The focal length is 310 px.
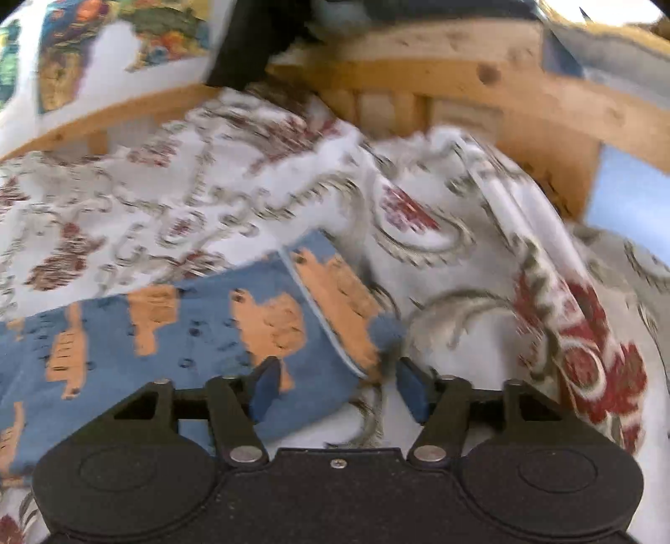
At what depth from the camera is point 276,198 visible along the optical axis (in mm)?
321

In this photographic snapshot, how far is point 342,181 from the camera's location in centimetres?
25.3

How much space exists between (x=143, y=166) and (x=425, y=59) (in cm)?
46.2

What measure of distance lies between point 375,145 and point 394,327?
162 mm

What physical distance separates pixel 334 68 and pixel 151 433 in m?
0.65

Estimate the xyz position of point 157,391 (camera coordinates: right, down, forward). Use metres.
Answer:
(-0.052, 0.030, 0.077)

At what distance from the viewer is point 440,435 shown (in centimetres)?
6.2

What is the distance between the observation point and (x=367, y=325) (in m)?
0.18

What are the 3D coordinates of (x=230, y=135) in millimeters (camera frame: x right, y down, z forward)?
(-182, -256, 461)

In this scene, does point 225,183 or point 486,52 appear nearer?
point 486,52

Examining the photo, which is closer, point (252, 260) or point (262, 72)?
point (252, 260)

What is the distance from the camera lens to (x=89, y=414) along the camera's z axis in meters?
0.15

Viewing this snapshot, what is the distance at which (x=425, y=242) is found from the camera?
174 mm

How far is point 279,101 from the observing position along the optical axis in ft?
1.75

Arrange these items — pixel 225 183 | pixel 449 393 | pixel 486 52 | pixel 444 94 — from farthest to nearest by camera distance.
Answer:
1. pixel 225 183
2. pixel 444 94
3. pixel 486 52
4. pixel 449 393

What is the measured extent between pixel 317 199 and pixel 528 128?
233 millimetres

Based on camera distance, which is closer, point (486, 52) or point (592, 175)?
point (592, 175)

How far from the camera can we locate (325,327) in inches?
7.23

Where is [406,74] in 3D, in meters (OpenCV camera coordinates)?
(0.099, -0.313, 0.375)

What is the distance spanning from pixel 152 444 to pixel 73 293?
32.9 centimetres

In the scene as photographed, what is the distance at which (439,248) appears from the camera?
0.560 ft

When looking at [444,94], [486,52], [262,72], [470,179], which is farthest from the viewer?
[262,72]

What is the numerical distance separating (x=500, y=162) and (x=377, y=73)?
0.37 m
